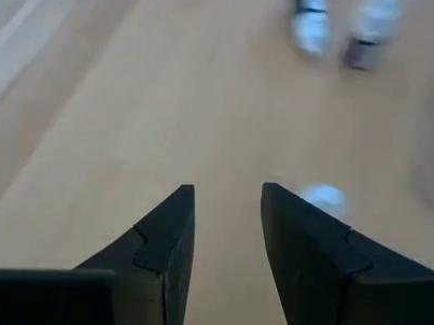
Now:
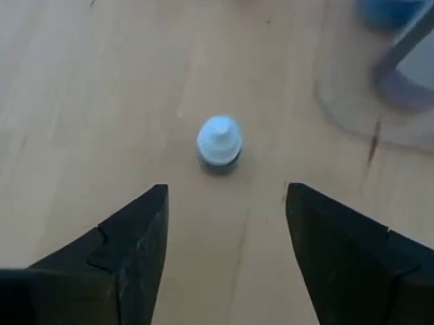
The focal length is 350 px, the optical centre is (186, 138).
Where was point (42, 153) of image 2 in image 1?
[146, 188]
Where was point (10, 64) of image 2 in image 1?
[130, 104]
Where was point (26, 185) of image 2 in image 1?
[128, 215]
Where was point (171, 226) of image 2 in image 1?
[257, 282]
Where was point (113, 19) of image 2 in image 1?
[226, 78]
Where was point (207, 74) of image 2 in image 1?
[308, 142]
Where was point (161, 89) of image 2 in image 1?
[262, 149]
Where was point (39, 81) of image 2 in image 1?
[153, 123]
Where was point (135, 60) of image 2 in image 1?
[241, 118]
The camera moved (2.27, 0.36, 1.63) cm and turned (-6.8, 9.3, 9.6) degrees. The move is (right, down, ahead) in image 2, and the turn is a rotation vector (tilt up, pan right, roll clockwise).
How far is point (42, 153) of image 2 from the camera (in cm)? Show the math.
In image 1: (146, 188)
Lens distortion: small
Corrected for the turn = (146, 188) rotated by (6.8, -9.3, -9.6) degrees = (94, 158)
Disparity in x = 94 - 42 = 52 px
Pixels from centre = 94 - 186 = -92 px
Depth = (focal length * move right - pixels from centre * move ahead) / disparity = (350 * 2.27 - (-92) * 1.63) / 52 = (794.5 - (-149.96)) / 52 = 944.46 / 52 = 18.2 cm
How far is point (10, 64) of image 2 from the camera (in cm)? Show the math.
In image 1: (130, 104)
Lens distortion: small
Corrected for the turn = (130, 104) rotated by (6.8, -9.3, -9.6) degrees = (59, 75)
Disparity in x = 59 - 10 = 49 px
Pixels from centre = 59 - 186 = -127 px
Depth = (focal length * move right - pixels from centre * move ahead) / disparity = (350 * 2.27 - (-127) * 1.63) / 49 = (794.5 - (-207.01)) / 49 = 1001.51 / 49 = 20.4 cm
